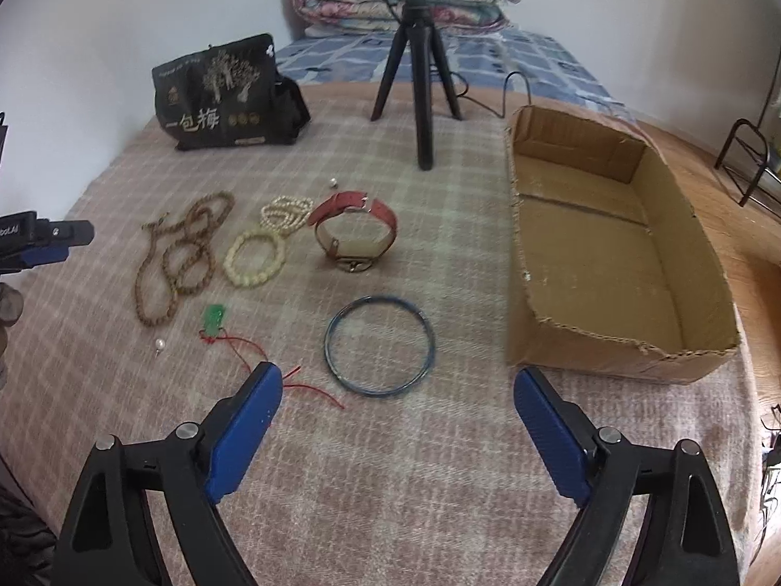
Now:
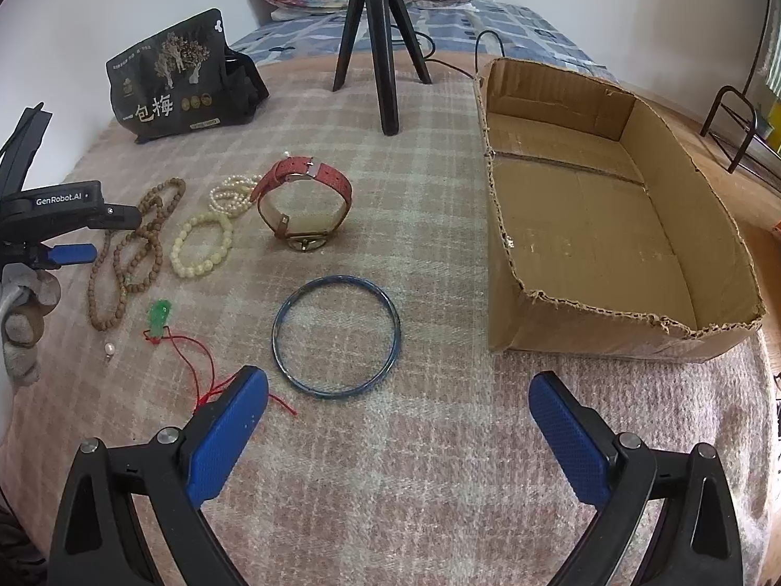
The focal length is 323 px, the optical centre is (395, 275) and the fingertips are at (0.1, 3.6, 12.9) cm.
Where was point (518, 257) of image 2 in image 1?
[533, 288]
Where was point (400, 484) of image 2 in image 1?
[428, 468]
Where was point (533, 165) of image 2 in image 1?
[550, 207]
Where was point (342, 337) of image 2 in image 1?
[385, 347]
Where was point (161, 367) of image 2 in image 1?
[215, 364]
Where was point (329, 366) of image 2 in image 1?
[374, 370]
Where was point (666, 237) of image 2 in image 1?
[663, 273]
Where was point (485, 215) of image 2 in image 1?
[507, 251]
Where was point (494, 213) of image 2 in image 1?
[515, 249]
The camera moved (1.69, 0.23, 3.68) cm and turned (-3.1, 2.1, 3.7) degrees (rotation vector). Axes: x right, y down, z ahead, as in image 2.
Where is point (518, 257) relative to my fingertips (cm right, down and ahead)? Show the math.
In image 1: (533, 288)
Lens distortion: small
Corrected for the turn = (533, 288) rotated by (3.1, -2.1, -3.7) degrees = (519, 262)
Disparity in y = 262 - 257 = 5 px, too small to triangulate
Depth by eye ≈ 18.0 cm
Right of the camera ≈ 7.2 cm
Down from the camera ≈ -1.1 cm
Offset = (right, down, depth) - fingertips = (7.2, -1.1, 18.0) - (0.1, 3.6, 12.9) = (7.1, -4.7, 5.1) cm
Is that point where the fingertips would close? no
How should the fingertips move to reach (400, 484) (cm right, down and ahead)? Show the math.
In image 1: (428, 468)
Lens distortion: large, but it has little effect on this depth
Corrected for the turn = (428, 468) rotated by (3.1, -2.1, -3.7) degrees = (427, 442)
Disparity in y = 442 - 484 = -42 px
Pixels from centre = 442 - 275 = 167 px
Depth = (focal length * move down - pixels from centre * move ahead) / disparity = (323 * 0.23 - 167 * 3.68) / (-42) = (74.29 - 614.56) / (-42) = -540.27 / (-42) = 12.9 cm
Right of the camera ≈ 0.2 cm
Down from the camera ≈ 9.8 cm
Offset = (right, down, depth) - fingertips = (0.2, 9.8, 12.9) - (0.1, 3.6, 12.9) = (0.1, 6.2, 0.0) cm
Is that point where the fingertips would close? no
